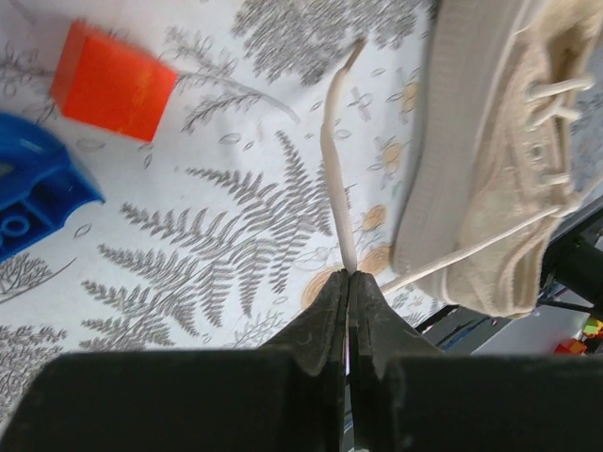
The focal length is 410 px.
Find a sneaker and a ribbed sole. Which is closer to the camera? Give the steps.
Sneaker: pixel (492, 195), depth ≈ 22.1 cm
Ribbed sole: pixel (479, 24), depth ≈ 18.9 cm
Depths: 18.9 < 22.1
Answer: ribbed sole
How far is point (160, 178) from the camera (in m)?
0.163
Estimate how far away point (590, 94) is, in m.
0.362
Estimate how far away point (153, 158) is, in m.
0.158
